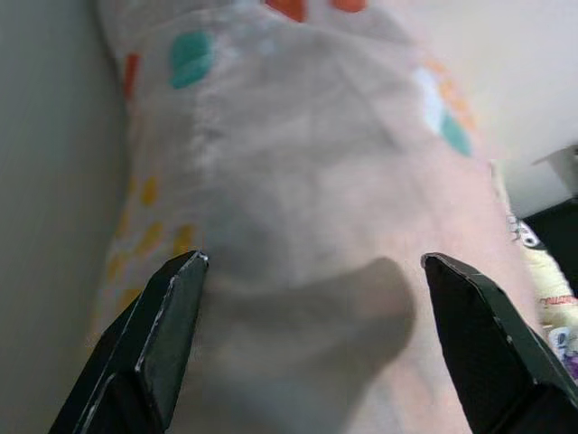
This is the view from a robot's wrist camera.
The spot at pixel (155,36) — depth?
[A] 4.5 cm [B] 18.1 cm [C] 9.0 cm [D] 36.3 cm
[B]

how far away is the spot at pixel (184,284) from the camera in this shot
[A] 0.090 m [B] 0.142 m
[A]

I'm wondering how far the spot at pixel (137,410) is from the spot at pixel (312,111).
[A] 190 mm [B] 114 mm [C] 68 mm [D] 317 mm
[B]

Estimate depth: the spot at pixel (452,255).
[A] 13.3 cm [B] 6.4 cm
[A]

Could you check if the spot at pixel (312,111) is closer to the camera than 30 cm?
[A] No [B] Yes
[B]

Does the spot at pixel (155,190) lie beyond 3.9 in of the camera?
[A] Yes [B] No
[A]

